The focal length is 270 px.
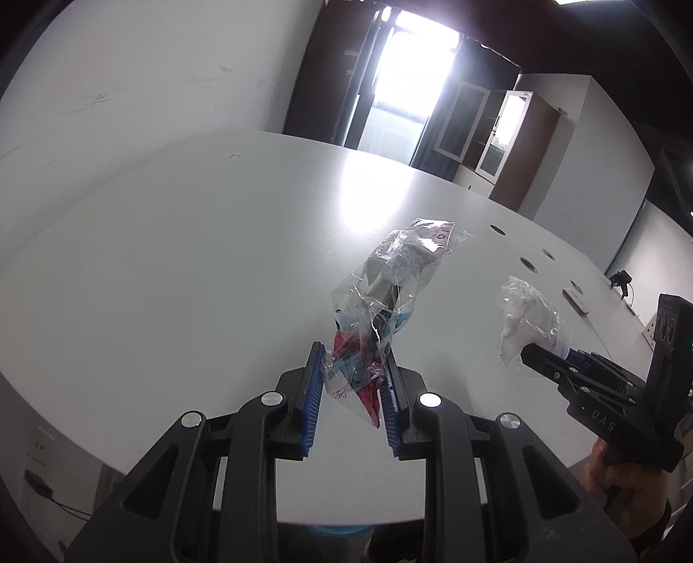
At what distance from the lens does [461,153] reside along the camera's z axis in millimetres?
2738

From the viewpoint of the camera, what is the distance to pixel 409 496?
0.145m

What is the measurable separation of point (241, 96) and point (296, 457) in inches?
55.88

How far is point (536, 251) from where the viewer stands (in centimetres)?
74.1

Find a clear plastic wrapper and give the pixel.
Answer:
(390, 286)

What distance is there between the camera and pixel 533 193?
2.026 metres

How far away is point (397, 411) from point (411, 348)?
192 millimetres

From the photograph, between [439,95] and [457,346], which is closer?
[457,346]

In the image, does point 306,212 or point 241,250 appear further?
point 306,212

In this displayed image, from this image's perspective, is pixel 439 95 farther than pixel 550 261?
Yes

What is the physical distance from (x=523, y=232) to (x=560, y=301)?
50.2 cm

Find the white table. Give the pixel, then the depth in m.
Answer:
(173,269), 0.247 m

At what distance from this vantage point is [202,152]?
22.97 inches

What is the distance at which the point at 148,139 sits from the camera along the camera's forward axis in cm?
48.5

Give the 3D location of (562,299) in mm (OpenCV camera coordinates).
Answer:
(540, 30, 515)

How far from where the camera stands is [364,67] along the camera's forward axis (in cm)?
235.8

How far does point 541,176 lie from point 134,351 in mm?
2904

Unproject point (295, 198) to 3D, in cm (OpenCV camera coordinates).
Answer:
(-10.0, -16.4, 46.6)

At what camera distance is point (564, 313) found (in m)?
0.457
